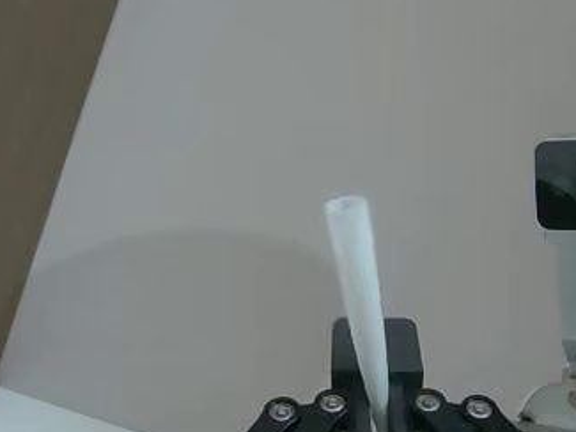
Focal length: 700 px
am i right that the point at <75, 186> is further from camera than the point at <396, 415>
Yes.

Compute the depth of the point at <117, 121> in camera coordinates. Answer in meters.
Roughly 0.730 meters.

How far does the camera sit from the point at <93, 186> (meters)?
The point at <93, 186> sits about 0.734 meters away.

